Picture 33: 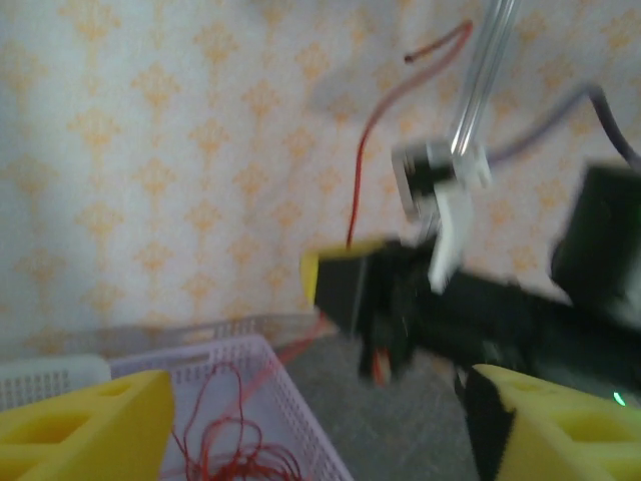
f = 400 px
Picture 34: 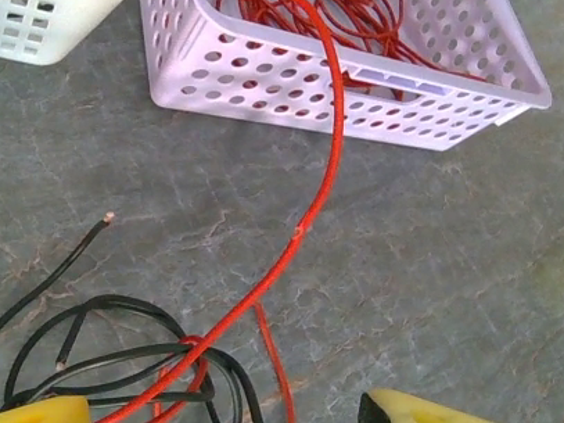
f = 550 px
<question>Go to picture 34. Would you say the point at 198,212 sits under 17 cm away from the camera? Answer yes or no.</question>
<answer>no</answer>
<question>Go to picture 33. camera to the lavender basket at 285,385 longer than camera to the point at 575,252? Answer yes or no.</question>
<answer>yes</answer>
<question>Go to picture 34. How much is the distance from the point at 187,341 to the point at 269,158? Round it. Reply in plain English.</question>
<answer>A straight line from the point at 187,341 to the point at 269,158 would be 14 cm long.</answer>
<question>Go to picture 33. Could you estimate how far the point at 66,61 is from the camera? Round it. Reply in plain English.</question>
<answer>The range from the camera to the point at 66,61 is 44 cm.</answer>
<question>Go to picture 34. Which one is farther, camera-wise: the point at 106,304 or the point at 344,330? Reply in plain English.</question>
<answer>Depth comparison of the point at 106,304 and the point at 344,330: the farther is the point at 344,330.</answer>
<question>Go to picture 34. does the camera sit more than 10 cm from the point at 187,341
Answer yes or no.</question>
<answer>yes</answer>
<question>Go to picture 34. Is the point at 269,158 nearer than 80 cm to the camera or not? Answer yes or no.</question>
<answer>yes</answer>
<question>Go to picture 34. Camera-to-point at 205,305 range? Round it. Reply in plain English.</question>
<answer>The distance between the lens and the point at 205,305 is 27 cm.</answer>
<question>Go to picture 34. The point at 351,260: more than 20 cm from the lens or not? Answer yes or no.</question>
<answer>yes</answer>
